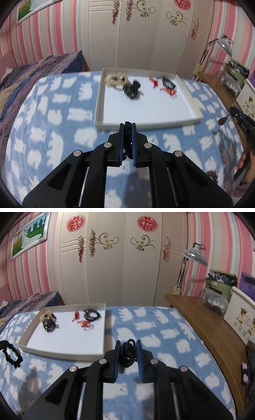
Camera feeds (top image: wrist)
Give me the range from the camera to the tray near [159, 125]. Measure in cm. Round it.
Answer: 23 cm.
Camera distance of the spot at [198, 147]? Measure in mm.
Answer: 214 mm.
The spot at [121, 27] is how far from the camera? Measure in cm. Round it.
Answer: 77 cm.
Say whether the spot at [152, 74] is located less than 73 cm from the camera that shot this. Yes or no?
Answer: Yes.
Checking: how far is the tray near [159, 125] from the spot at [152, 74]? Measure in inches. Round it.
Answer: 10 in.
